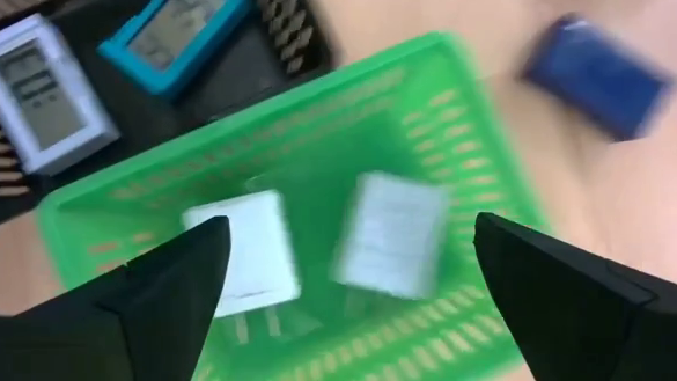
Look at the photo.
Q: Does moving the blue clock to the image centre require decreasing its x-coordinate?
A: no
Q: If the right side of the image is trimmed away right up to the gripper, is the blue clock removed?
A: no
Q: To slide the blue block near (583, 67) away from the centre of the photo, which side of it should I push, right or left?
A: left
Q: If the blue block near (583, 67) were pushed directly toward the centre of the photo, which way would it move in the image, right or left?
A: left
